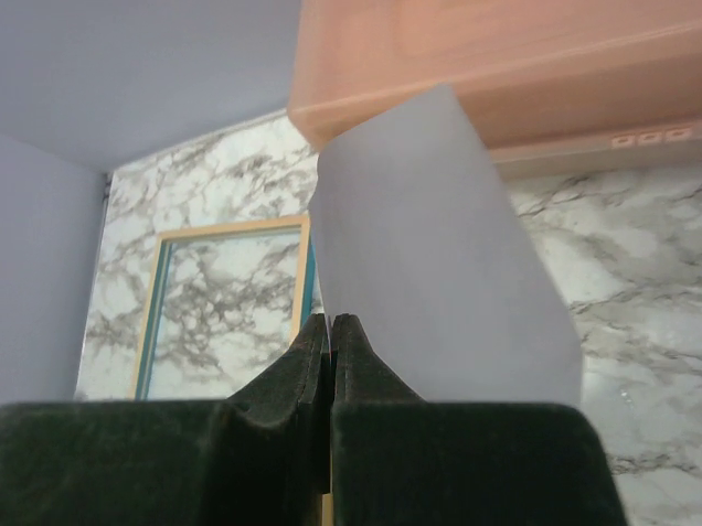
sensor-to-point at (562, 176) distance (inches): 19.6
camera depth of the point at (172, 361) (inches): 28.4
Euclidean distance the point at (172, 361) to the point at (215, 119) (inches): 16.9
